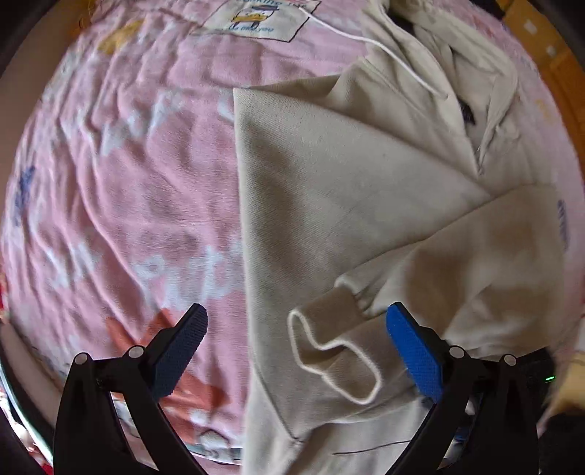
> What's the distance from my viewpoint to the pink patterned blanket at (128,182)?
Somewhere near 19.1 cm.
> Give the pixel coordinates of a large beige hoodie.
(347,190)
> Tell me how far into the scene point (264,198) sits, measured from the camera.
I'd say 17.1 cm.
